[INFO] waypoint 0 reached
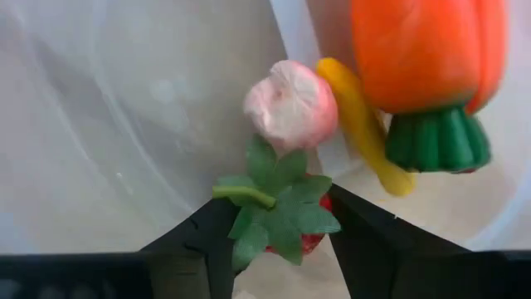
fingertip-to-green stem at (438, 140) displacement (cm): right 4.4; up 2.9; back 1.6
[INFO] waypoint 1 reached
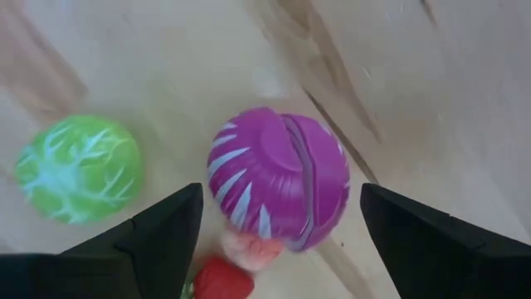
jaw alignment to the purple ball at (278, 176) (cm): left 0.6; up 1.6
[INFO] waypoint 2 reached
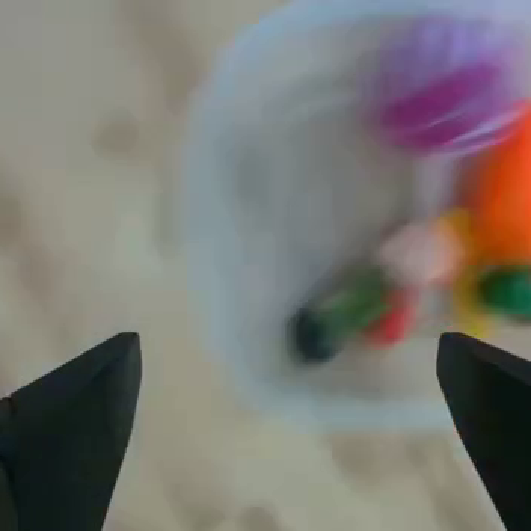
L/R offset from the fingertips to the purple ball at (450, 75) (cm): right 7.0
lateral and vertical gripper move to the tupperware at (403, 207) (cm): right 5.7; up 0.4
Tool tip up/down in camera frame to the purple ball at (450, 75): up
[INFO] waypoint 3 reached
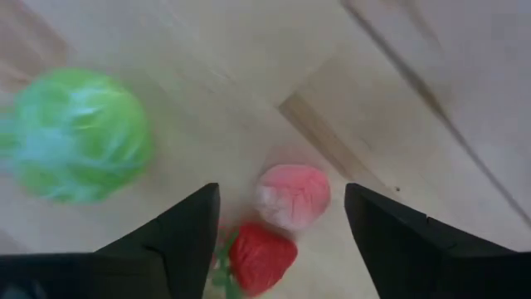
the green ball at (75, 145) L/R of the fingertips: left
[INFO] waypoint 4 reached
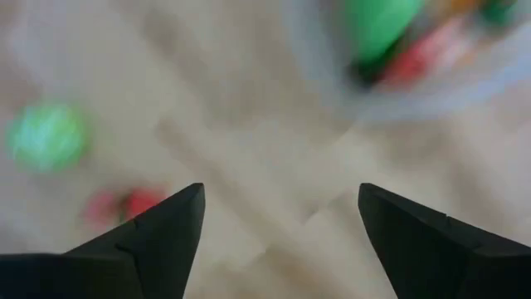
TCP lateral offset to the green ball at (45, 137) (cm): left 17.8
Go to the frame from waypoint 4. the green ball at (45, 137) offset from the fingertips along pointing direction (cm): 9.9
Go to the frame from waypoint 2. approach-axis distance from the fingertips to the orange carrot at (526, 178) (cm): 10.4
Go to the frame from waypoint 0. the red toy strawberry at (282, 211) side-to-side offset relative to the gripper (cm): left 0.5
